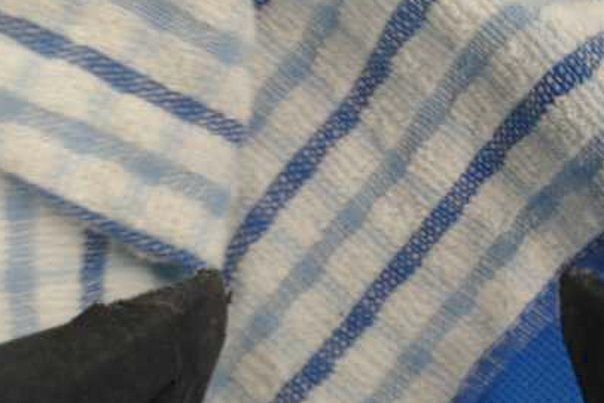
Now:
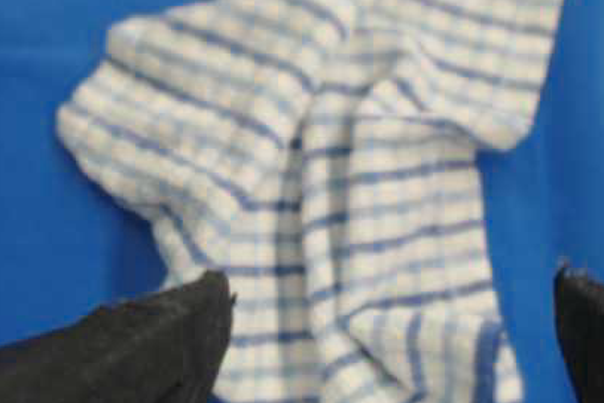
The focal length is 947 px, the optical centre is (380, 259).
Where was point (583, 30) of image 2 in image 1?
out of view
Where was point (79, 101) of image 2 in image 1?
out of view
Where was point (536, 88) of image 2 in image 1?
out of view
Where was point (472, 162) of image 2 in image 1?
out of view
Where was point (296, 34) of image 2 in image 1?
out of view
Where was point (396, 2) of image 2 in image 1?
out of view
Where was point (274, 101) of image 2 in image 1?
out of view
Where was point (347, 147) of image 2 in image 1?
out of view
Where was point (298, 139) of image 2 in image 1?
out of view
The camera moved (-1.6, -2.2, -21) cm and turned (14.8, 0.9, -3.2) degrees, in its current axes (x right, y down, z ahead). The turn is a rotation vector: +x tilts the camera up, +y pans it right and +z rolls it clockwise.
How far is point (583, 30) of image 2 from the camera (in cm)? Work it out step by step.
Match in image 1: out of view, so can't triangulate
Estimated depth ≈ 44.3 cm
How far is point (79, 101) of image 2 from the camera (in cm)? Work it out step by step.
Match in image 1: out of view, so can't triangulate
Estimated depth ≈ 41.1 cm
